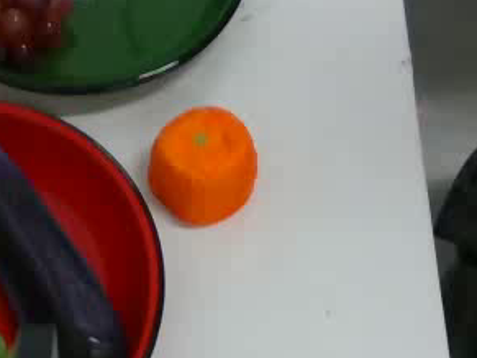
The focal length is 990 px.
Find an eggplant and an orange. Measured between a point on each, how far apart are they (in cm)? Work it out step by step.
Eggplant: at (53, 288), depth ≈ 51.9 cm
Orange: at (202, 158), depth ≈ 54.9 cm
Gap across the image ≈ 10.7 cm
Depth gap = 54.9 - 51.9 = 3.0 cm
Straight-line distance = √(gap across the image² + depth gap²) = √(10.7² + 3.0²) = 11.1 cm
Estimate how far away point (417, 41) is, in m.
1.292
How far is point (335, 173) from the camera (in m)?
0.598
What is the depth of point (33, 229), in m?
0.535
